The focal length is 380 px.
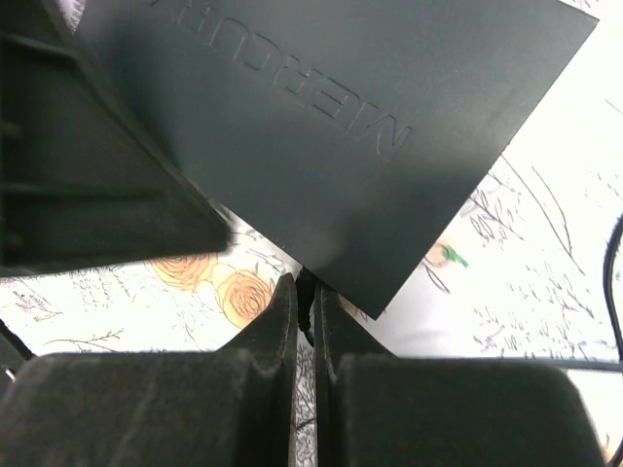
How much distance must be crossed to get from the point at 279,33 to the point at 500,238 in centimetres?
10.0

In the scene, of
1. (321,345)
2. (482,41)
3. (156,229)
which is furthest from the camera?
(156,229)

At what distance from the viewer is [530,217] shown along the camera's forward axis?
12.5 cm

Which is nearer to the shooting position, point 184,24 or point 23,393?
point 23,393

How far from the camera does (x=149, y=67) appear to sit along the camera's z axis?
5.64 inches

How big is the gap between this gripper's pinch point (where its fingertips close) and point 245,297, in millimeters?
33

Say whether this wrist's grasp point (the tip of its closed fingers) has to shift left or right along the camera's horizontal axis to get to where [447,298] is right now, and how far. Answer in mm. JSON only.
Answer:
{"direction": "right", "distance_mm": 50}

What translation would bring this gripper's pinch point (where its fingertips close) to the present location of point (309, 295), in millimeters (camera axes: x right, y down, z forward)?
(0, 1, -13)

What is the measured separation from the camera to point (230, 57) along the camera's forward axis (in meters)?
0.130

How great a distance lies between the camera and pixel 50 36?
103 mm

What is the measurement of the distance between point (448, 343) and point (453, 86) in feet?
0.289

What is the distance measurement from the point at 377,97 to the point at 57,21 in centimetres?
9.2

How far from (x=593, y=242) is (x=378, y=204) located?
0.228 feet

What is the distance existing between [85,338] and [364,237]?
16.9cm

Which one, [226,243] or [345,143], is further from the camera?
[226,243]

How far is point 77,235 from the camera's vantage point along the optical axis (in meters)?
0.115

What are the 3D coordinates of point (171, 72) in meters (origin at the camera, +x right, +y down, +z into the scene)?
(-0.052, -0.061, 0.140)

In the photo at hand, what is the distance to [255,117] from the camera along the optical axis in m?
0.129

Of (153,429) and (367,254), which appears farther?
(367,254)

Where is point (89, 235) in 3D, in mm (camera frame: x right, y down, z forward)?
(-69, -1, 118)

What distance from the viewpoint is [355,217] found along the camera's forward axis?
0.405ft

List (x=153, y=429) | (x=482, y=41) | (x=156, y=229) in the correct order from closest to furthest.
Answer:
1. (x=153, y=429)
2. (x=482, y=41)
3. (x=156, y=229)

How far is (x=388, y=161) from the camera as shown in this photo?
11.9 centimetres

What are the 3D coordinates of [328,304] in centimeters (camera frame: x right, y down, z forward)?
(0.5, 1.9, 11.2)

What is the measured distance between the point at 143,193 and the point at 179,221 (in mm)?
17

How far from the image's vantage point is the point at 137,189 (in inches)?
5.03

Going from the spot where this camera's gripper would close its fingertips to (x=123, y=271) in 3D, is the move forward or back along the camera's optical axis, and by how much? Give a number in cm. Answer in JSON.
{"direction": "forward", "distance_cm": 4.0}
